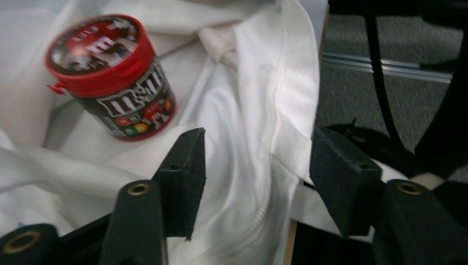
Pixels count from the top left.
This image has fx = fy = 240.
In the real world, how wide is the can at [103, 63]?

Approximately 2.4 inches

